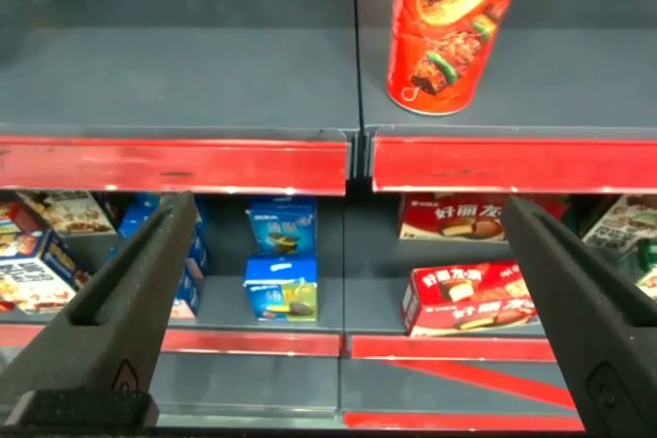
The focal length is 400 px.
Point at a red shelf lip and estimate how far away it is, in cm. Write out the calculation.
Location: (198, 164)
Opposite edges: (141, 140), (141, 190)
Apparent span = 190 - 140 = 50 px
True span: about 3.8 cm
Distance = focal length * true span / apparent span = 400 * 3.8 / 50 = 30.4 cm
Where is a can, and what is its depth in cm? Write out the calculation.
Location: (444, 29)
Opposite edges: (390, 51), (486, 59)
Apparent span = sqrt((486 - 390)^2 + (59 - 51)^2) = 96 px
True span: about 6.4 cm
Distance = focal length * true span / apparent span = 400 * 6.4 / 96 = 26.7 cm
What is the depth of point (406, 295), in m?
0.625
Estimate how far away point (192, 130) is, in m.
0.284
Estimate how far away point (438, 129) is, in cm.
29.2
